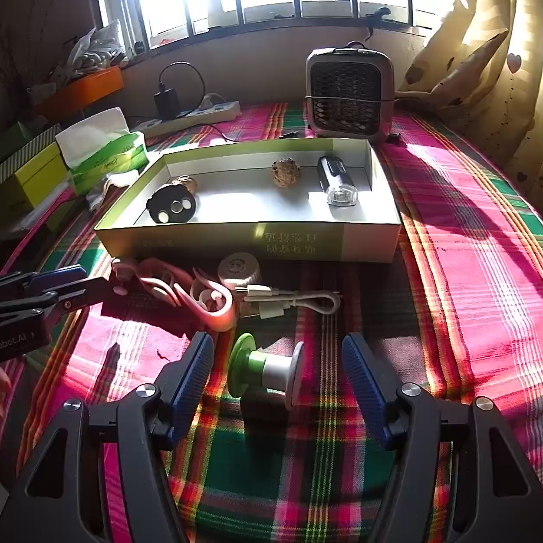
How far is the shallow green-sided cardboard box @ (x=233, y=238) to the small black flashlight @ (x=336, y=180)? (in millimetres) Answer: 105 millimetres
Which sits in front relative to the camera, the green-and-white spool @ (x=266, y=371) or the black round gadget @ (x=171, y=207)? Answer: the green-and-white spool
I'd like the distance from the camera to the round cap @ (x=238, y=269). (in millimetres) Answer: 167 millimetres
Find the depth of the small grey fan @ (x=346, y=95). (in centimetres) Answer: 27.5 centimetres
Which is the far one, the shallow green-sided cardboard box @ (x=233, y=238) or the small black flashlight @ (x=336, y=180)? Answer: the small black flashlight
